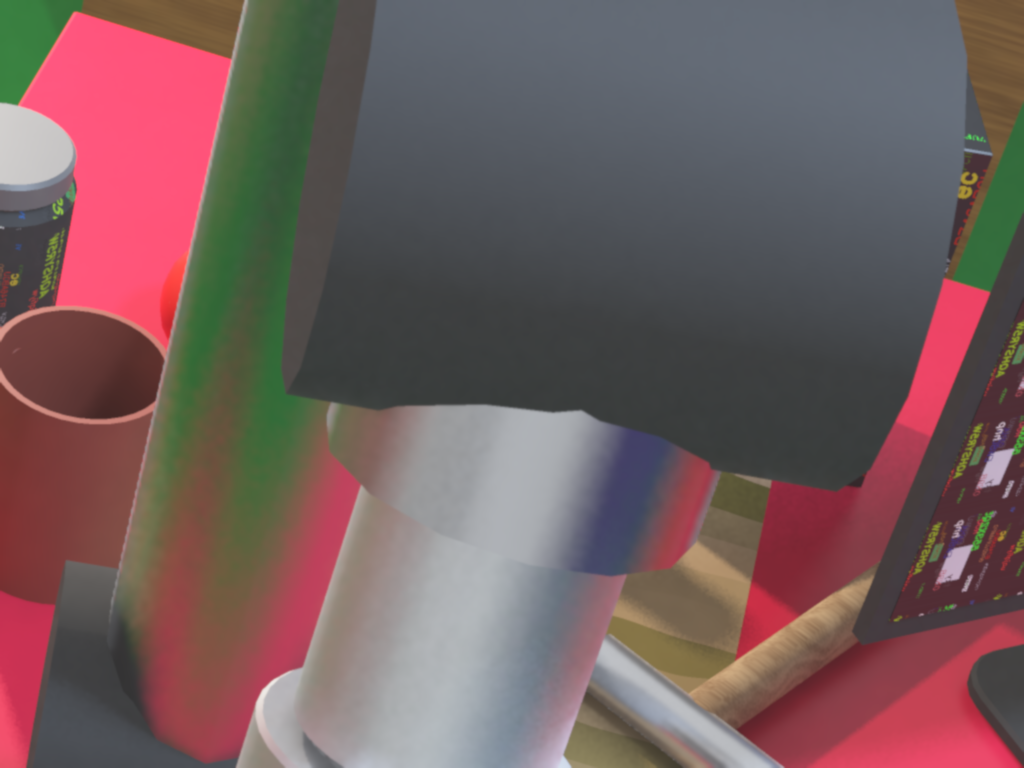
If I'm looking through this camera, how far away is the spot at 58,661 (metres)? Leave out the unit. 1.15
Is it the spot at 975,304 or the spot at 567,286 that's closer to the camera? spot at 567,286
How far away from the viewer does the spot at 98,447 sit (metres)? Leave out the unit. 1.37
Is the spot at 741,317 nearer the camera than the spot at 52,346, or is it the reverse? spot at 741,317
Depth to the spot at 108,431, please. In metres, please. Leave out the unit. 1.36
Quick check: how far is the spot at 567,286 from the spot at 98,447 (metres)? Leave out the unit. 0.76
